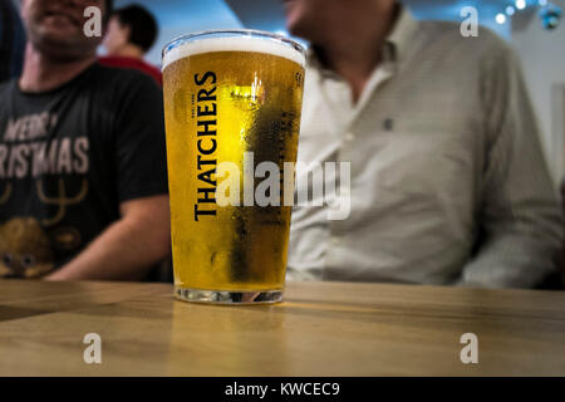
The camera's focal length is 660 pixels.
How far back from the lens is the base of glass @ [227, 297] (centimetres)?
36.3 cm

Using depth, how far is the base of glass @ [227, 297] from the pint glass @ [231, 161] (centimetres)?
7.5 cm

Estimate the camera's range to the glass rim. Answer in centimetres.
37.5 cm

